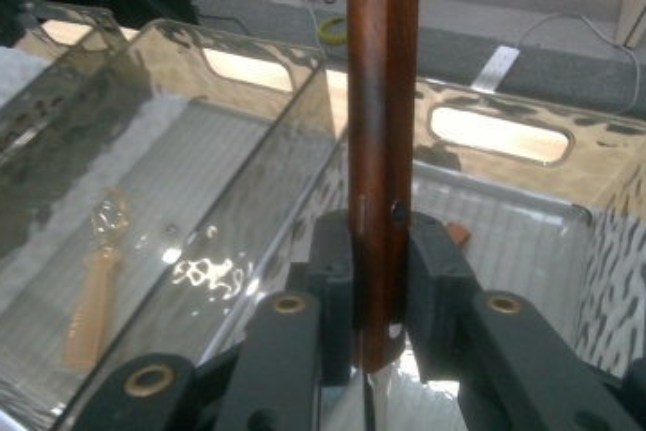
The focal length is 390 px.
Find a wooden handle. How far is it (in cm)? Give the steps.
Location: (83, 342)
Edge pixels: (77, 369), (107, 249)
Span in the image = √((107 - 77)² + (369 - 249)²) = 124 px
Actual span ≈ 7.8 cm
Depth = focal length × actual span / span in the image = 390 × 7.8 / 124 = 24.5 cm
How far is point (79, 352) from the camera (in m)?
0.237
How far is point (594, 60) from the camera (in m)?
1.355
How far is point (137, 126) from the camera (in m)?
0.322
